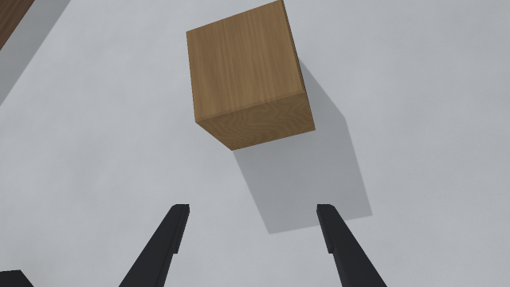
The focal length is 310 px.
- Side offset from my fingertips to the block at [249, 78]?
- Left 2 mm.
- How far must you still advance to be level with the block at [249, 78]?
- 42 mm.
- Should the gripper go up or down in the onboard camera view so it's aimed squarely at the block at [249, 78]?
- Up.
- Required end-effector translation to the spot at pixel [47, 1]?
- Left 201 mm; up 77 mm; forward 227 mm.
